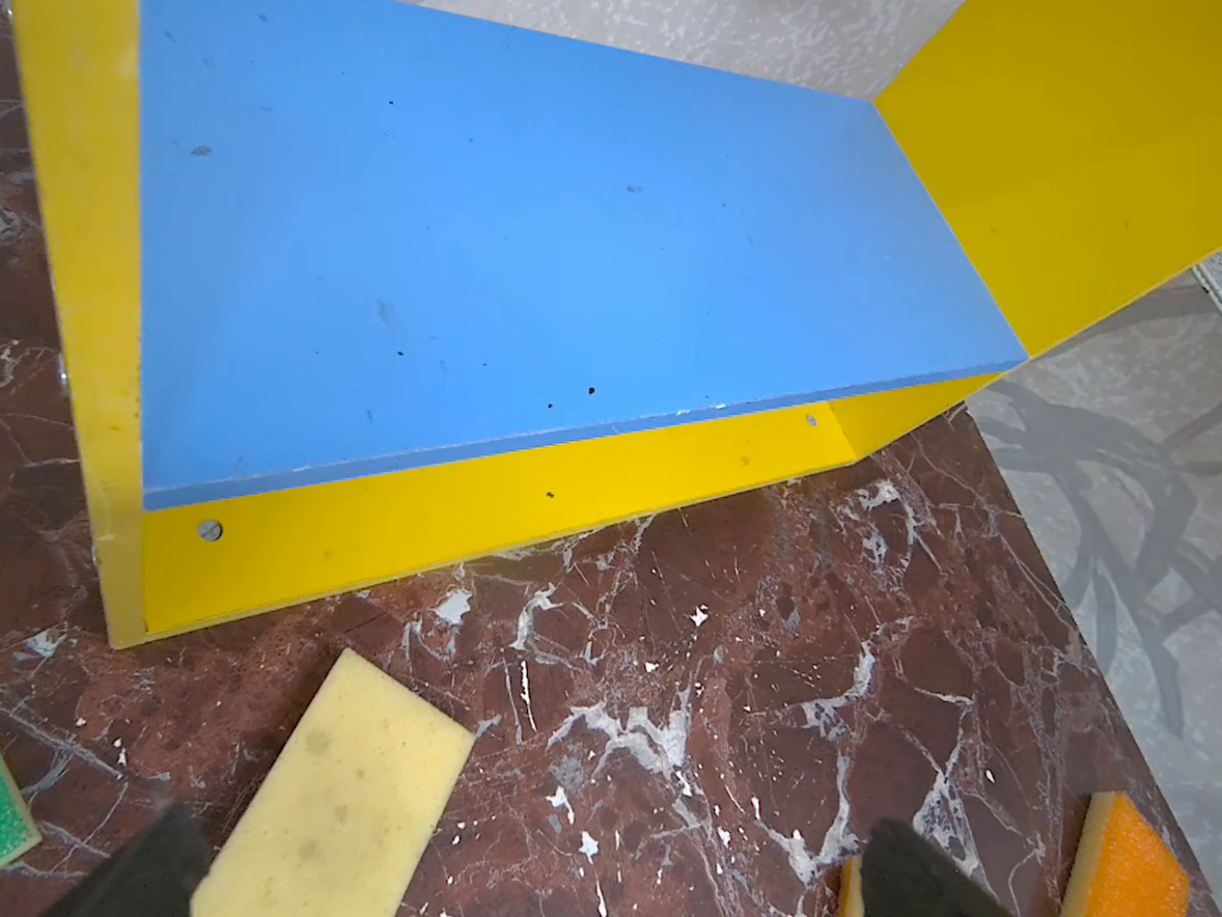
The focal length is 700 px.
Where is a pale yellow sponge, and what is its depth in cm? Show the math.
Position in the image: (296, 900)
Endpoints: (252, 803), (403, 891)
Span in pixels = √((403 − 252)² + (891 − 803)²) = 175 px
Real span ≈ 6.7 cm
Distance from the camera = focal length × real span / span in pixels = 700 × 6.7 / 175 = 26.8 cm
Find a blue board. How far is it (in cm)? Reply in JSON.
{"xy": [482, 240], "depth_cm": 26.8}
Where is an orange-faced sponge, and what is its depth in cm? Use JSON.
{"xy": [1126, 905], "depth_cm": 44.9}
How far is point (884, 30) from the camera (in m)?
0.65
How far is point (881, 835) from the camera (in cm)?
9.0
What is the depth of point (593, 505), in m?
0.41
